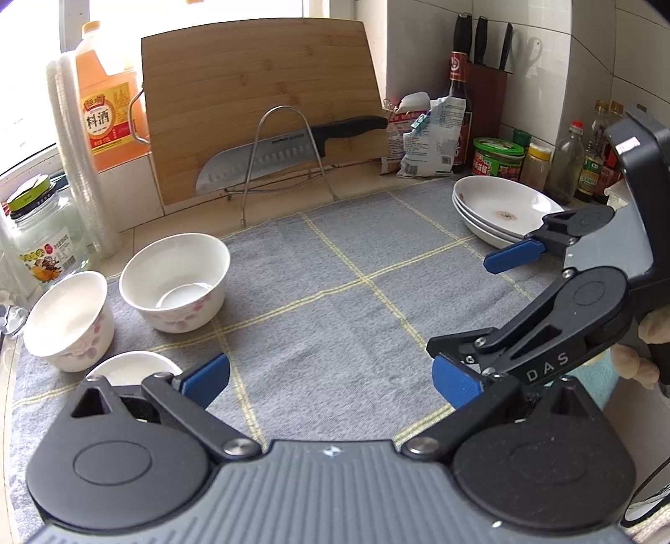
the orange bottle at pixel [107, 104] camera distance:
300 millimeters
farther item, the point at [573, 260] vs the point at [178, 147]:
the point at [178, 147]
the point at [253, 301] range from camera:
298 millimeters
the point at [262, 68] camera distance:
350 millimeters
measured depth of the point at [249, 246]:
361 millimeters
